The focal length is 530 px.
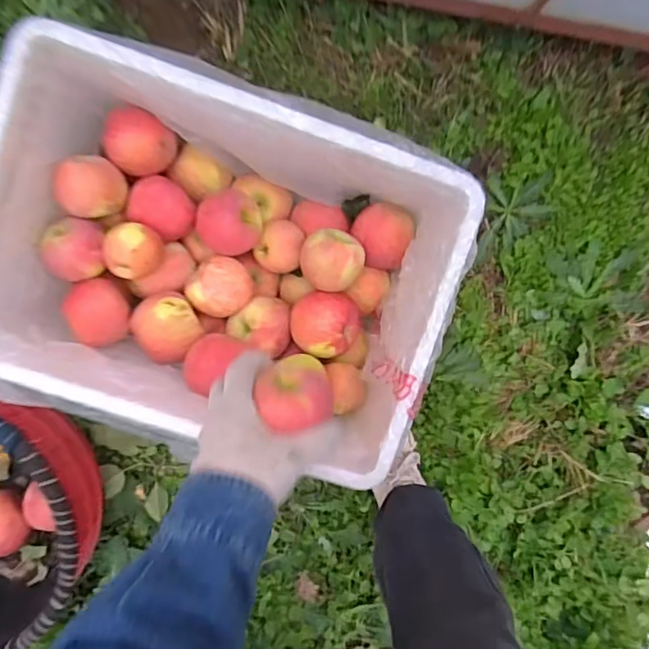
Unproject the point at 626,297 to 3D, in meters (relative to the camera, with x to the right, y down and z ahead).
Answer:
(0.479, -0.042, 0.843)

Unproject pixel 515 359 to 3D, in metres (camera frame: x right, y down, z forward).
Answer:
(0.302, 0.055, 0.842)

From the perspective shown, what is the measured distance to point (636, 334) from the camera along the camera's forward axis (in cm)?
84.8

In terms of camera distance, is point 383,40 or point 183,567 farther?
point 383,40

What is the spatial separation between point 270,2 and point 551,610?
1004mm

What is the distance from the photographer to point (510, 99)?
786mm

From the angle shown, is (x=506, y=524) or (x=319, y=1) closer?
(x=319, y=1)

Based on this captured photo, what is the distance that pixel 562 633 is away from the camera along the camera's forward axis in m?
0.831

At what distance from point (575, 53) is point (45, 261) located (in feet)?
2.537

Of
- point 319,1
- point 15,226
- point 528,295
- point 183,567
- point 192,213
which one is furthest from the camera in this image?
point 528,295

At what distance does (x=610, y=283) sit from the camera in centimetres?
83.9

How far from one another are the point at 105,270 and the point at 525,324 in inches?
24.49

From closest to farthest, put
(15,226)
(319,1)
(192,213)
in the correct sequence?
(15,226), (192,213), (319,1)

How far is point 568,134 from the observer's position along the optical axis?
80.5cm

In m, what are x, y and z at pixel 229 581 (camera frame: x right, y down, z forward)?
(-0.059, 0.161, 0.333)

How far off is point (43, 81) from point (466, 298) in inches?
24.46

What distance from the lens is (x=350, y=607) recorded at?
87.1 cm

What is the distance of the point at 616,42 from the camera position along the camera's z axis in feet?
2.485

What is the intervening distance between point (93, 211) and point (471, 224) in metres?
0.433

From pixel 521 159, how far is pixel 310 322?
424 mm

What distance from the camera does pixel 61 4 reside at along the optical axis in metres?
0.752

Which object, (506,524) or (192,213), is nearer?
(192,213)

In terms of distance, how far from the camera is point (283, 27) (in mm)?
752
